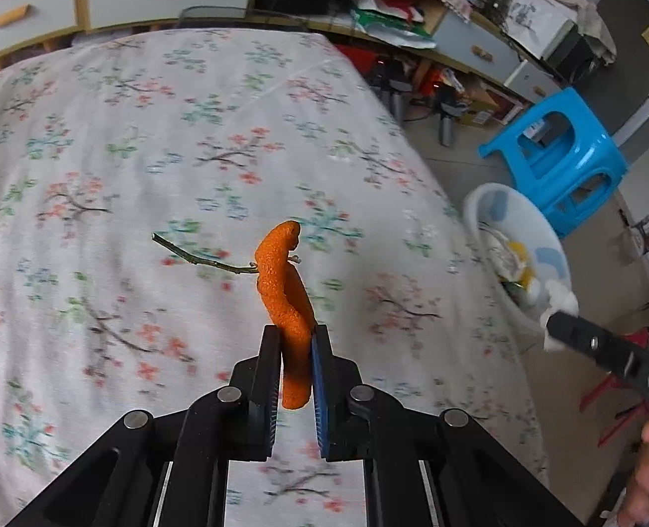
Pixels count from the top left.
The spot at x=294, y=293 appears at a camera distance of 10.3 centimeters.
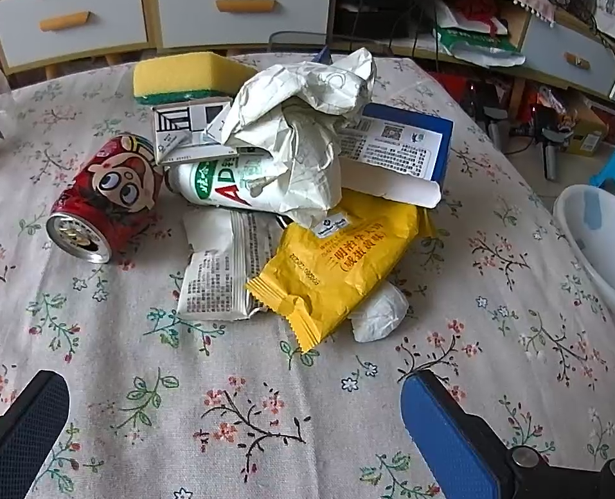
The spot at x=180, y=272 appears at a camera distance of 23.0 centimeters.
